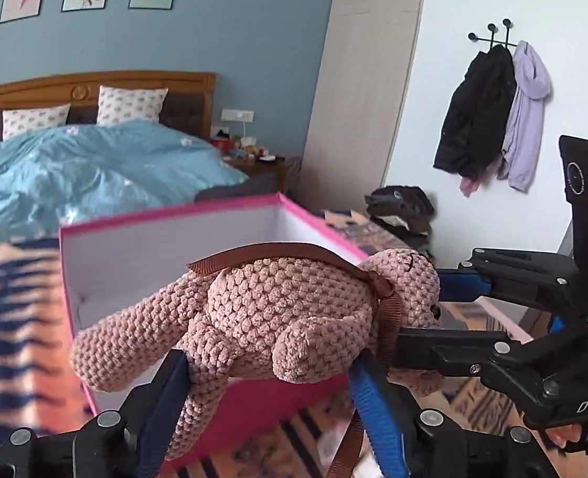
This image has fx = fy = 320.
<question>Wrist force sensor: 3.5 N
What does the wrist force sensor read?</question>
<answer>The wrist force sensor reads 3.5 N.</answer>
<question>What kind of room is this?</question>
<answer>It is a bedroom.</answer>
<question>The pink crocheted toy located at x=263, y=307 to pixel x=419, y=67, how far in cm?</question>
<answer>201.5</answer>
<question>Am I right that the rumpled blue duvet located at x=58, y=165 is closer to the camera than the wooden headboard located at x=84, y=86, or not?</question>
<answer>yes</answer>
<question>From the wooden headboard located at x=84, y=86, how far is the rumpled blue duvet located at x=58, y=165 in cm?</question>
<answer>104.3</answer>
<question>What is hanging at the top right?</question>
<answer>A dark jacket and a light purple garment are hanging from wall hooks.</answer>
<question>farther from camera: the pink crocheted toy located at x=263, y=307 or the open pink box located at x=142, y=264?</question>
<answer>open pink box</answer>
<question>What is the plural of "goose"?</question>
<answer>Geese</answer>
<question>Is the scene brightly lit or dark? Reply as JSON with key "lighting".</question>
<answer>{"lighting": "bright"}</answer>
